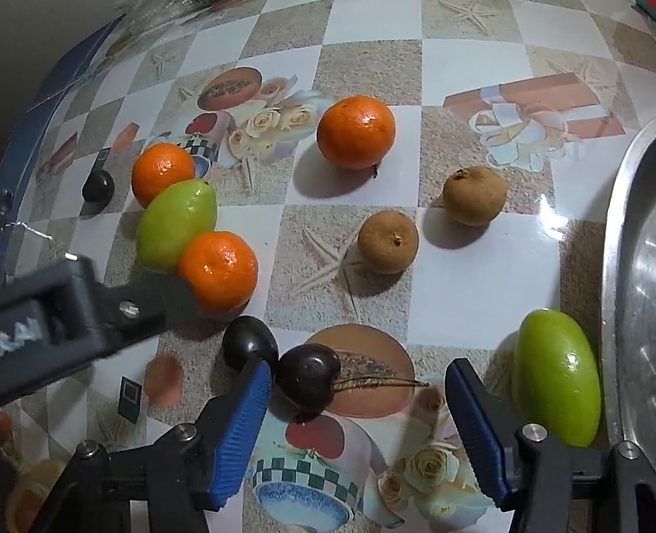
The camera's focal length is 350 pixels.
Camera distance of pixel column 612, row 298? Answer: Pixel column 612, row 298 sits about 8.9 centimeters away.
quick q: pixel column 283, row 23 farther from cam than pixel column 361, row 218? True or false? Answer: True
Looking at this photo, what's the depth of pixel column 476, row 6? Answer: 17.7 centimeters from the camera.
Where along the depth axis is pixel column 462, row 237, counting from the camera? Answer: 14.3 centimeters from the camera.
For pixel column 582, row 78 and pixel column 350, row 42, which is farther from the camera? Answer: Pixel column 350, row 42 is the more distant one.
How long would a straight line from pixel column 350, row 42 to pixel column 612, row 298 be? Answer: They're about 20.9 centimeters apart.
